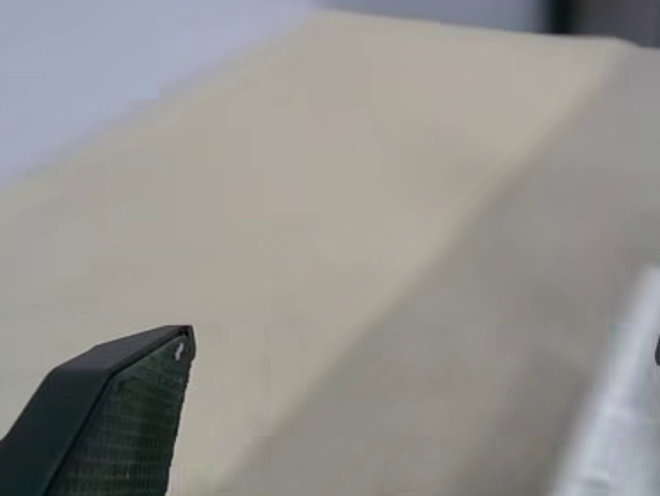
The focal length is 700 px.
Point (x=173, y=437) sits 9.6 cm from the camera.
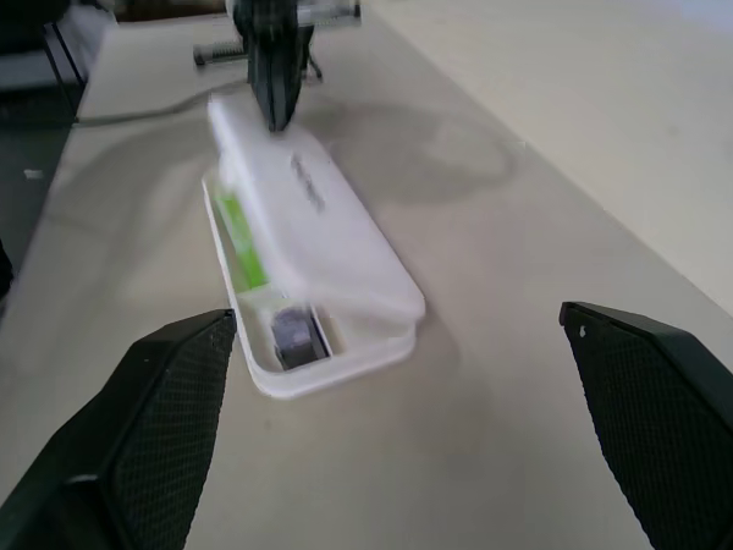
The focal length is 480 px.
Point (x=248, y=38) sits 30.2 cm from the camera.
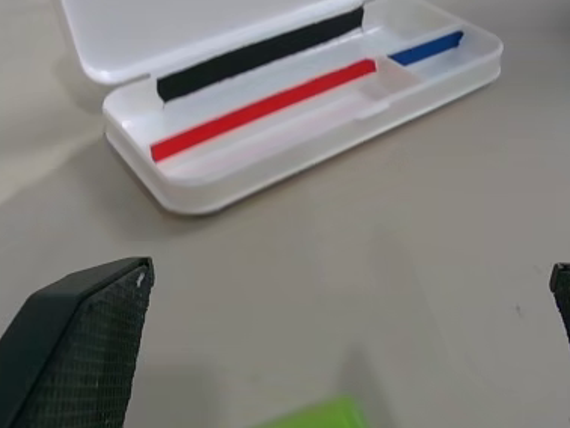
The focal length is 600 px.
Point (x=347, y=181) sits 26.7 cm from the camera.
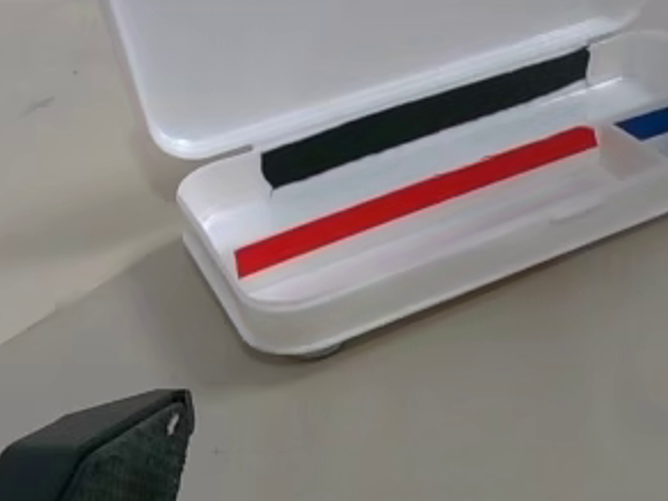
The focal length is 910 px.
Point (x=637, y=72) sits 36.2 cm from the camera.
